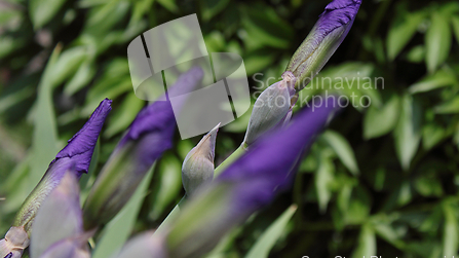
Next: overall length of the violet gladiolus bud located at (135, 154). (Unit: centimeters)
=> I'd say 8.7 centimeters.
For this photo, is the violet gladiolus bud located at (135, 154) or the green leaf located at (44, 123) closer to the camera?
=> That's the violet gladiolus bud.
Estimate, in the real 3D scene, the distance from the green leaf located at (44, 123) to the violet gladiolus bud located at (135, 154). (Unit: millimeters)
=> I get 106 millimeters.
